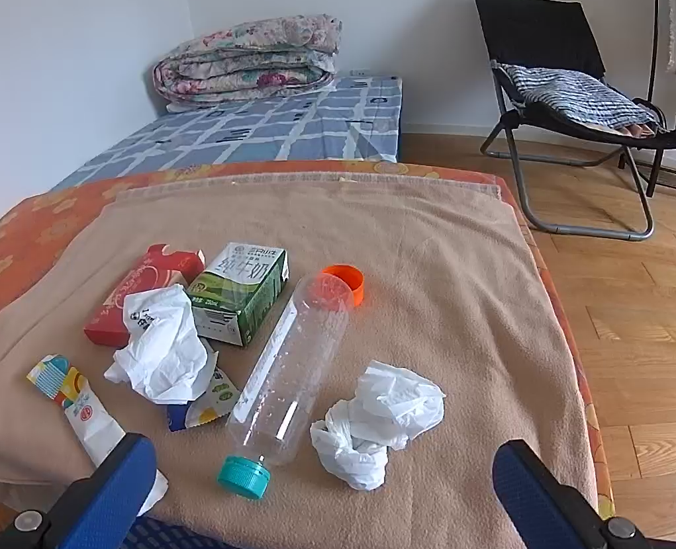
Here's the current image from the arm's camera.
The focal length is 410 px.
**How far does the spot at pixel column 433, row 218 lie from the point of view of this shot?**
Approx. 51.6 centimeters.

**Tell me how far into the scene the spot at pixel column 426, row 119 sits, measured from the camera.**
Approx. 187.0 centimeters.

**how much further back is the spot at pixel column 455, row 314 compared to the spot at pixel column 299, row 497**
Approx. 12.3 centimeters.

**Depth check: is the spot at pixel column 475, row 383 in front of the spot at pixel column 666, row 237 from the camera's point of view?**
Yep.

